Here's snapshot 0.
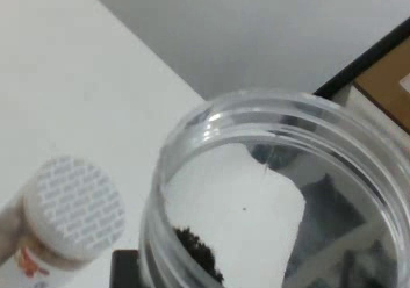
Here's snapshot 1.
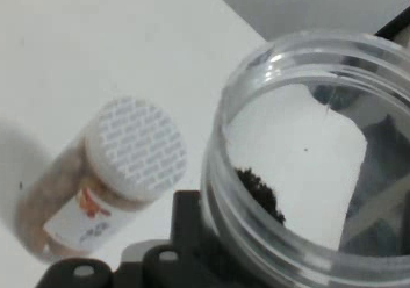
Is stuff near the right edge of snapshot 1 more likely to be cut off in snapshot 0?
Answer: No
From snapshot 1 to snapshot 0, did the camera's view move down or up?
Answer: Up
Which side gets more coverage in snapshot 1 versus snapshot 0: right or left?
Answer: Left
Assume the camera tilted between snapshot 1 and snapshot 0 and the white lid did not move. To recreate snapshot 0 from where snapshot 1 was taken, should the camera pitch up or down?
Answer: Up
